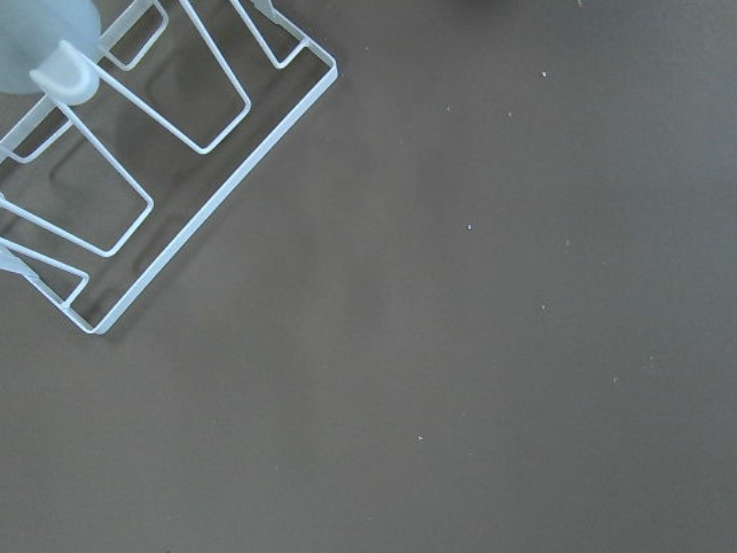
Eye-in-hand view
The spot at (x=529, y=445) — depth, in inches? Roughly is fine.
Around 15 inches

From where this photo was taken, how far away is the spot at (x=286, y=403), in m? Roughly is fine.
Around 0.38 metres

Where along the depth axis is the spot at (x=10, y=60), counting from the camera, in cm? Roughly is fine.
Around 30 centimetres

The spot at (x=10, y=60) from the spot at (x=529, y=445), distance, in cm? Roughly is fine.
Around 34 centimetres

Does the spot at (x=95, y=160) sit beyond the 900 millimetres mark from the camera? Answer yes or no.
No

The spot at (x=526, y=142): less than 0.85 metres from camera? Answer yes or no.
Yes

